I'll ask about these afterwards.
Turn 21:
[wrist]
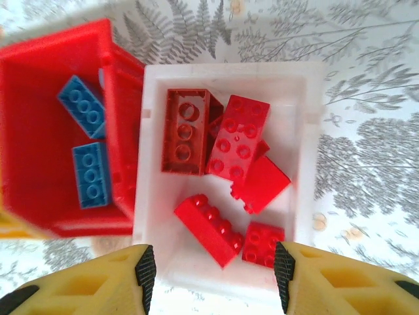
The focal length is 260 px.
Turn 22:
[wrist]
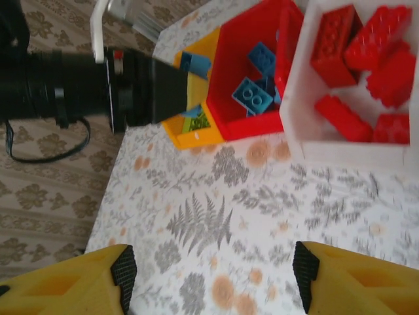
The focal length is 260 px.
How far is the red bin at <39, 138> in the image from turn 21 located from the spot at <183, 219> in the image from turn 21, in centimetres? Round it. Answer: 16 centimeters
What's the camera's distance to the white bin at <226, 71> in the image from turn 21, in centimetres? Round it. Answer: 17 centimeters
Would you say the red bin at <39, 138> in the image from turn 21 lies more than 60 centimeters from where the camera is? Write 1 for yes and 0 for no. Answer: 0
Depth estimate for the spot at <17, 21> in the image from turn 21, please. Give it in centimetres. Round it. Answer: 32 centimeters
